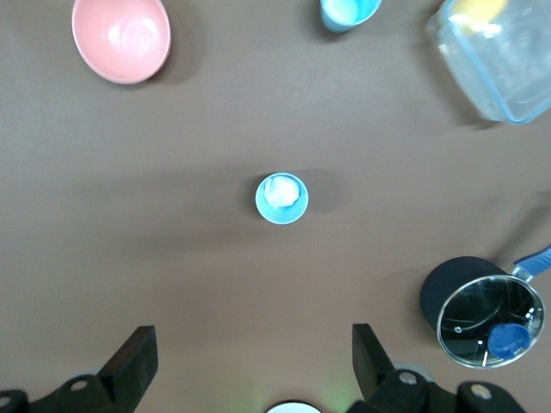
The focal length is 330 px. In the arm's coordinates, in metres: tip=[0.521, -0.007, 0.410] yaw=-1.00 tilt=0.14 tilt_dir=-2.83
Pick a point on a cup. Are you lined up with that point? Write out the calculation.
Cup: pixel (281, 194)
Spot straight below the gripper: (276, 186)
Offset right in the image ≈ 0.009 m
Offset up in the image ≈ -0.013 m
Image right, in the arm's axes = (cos(yaw), sin(yaw)) = (cos(-1.00), sin(-1.00)) = (0.540, -0.841)
Image up, in the arm's axes = (-sin(yaw), cos(yaw)) = (0.841, 0.540)
Move = offset right × image right + offset up × image up = 0.009 × (0.540, -0.841) + (-0.013) × (0.841, 0.540) = (-0.006, -0.015) m
Target = tip + move = (0.521, -0.007) + (-0.006, -0.015) = (0.515, -0.022) m
Length of the move = √((-0.006)² + (-0.015)²) = 0.016 m
Lined up (within 0.02 m)? 0.016 < 0.02, so yes
